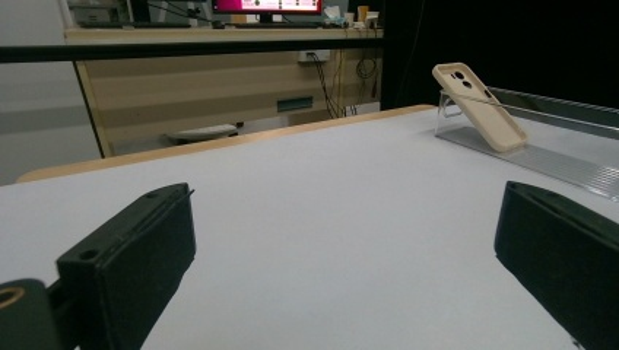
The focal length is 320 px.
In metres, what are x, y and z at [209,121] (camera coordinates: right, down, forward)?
(-0.475, -0.253, 1.495)

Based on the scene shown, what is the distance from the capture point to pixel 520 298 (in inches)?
8.41

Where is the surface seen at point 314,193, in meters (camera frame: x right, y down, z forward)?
(0.005, 0.019, 0.342)

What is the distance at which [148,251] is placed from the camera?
0.069 metres

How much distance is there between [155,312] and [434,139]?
0.497 m

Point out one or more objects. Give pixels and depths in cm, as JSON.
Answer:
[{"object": "case", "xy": [479, 105], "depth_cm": 45.0}]

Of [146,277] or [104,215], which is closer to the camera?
[146,277]

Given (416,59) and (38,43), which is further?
(416,59)

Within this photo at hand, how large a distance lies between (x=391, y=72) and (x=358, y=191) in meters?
1.351

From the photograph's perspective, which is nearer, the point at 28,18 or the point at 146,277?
the point at 146,277

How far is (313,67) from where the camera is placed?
5.398 ft

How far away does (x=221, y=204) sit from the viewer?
0.320 meters

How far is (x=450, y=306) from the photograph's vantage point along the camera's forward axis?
0.206 meters

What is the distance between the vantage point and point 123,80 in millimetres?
1245

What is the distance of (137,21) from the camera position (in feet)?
5.206

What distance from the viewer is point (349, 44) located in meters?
1.332

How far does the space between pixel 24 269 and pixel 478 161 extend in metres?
0.486
